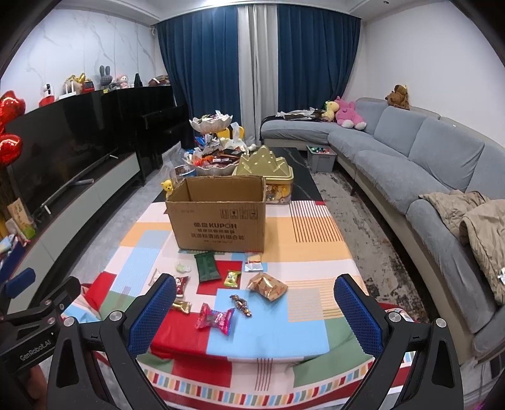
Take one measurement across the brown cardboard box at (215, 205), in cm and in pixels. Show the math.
Physical span: about 21.0 cm
Opposite edges: (214, 250), (216, 176)
Span in the image = sqrt((216 - 214)^2 + (250 - 176)^2) = 74 px
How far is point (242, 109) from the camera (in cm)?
252.8
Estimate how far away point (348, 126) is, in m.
2.017
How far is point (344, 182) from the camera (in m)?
1.734
